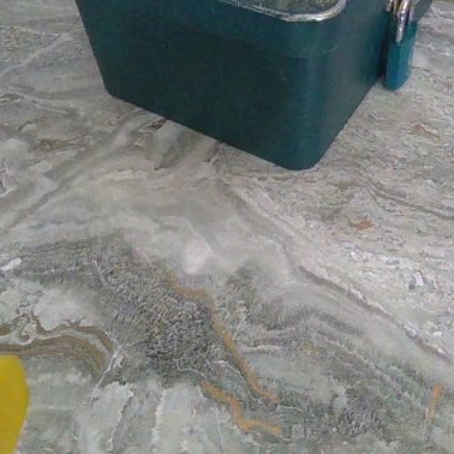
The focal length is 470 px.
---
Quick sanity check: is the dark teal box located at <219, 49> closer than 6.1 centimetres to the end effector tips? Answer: No
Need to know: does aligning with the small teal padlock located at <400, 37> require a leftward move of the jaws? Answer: No
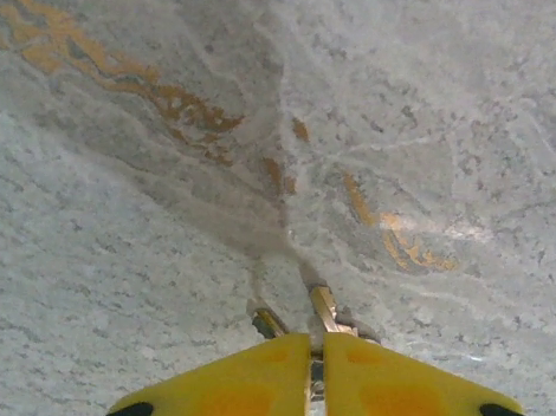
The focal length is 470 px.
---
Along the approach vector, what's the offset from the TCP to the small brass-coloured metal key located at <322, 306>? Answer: 0.9 centimetres
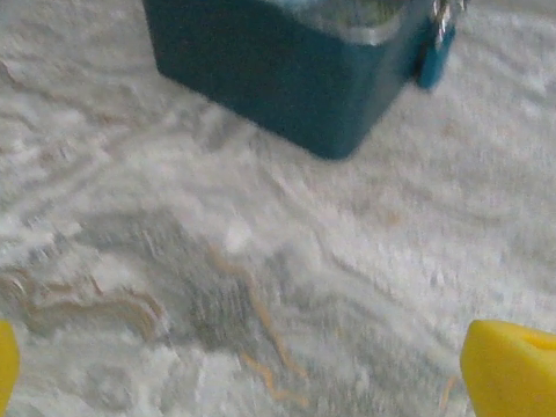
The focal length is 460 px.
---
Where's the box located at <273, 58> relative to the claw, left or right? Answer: Right
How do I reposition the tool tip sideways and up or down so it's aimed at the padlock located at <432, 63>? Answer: 9.9 centimetres to the right, then 2.3 centimetres up
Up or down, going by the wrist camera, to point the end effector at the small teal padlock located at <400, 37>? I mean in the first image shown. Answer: Up
